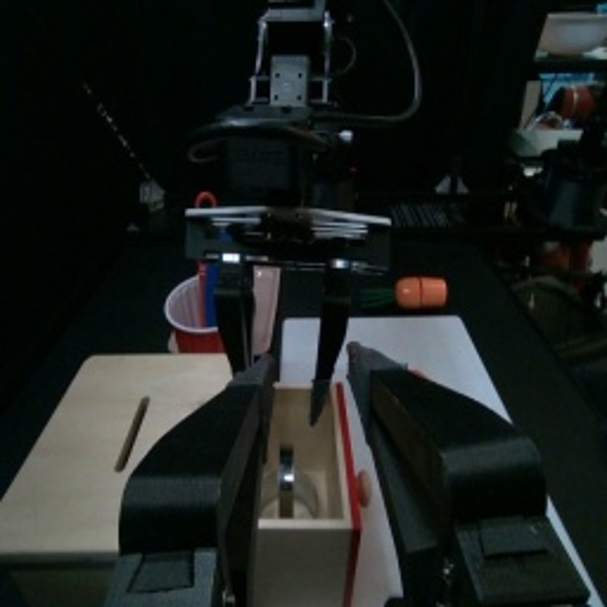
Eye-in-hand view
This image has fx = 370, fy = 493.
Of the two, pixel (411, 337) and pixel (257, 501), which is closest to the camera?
pixel (257, 501)
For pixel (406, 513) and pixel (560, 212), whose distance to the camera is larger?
pixel (560, 212)
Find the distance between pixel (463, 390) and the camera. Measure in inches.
16.6 inches
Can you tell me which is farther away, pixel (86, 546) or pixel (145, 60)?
pixel (145, 60)
